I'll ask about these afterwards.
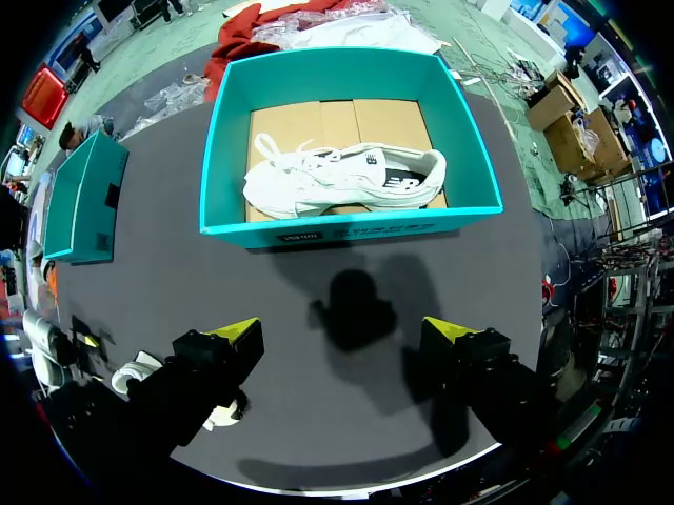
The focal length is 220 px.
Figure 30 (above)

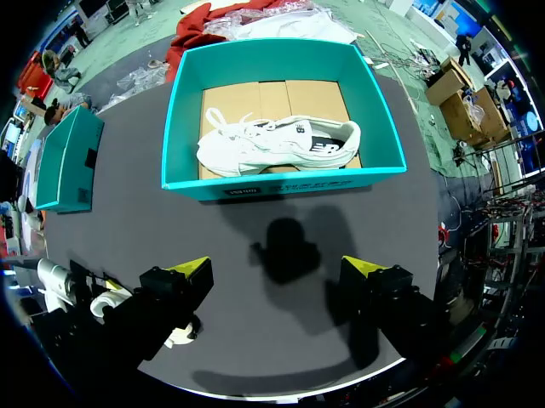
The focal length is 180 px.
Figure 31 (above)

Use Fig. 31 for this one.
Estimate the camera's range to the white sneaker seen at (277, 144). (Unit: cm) 25.7
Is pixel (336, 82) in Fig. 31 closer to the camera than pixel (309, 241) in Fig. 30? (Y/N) N
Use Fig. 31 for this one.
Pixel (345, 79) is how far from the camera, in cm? 34.8
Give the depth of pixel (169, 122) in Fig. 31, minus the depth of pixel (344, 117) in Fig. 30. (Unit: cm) -15.5
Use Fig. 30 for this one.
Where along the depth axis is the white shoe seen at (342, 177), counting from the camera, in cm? 25.6
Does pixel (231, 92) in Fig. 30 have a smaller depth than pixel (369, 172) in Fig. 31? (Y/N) N
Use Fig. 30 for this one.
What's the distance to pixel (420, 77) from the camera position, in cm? 32.1
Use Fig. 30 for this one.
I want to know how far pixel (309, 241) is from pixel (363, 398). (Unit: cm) 28.8
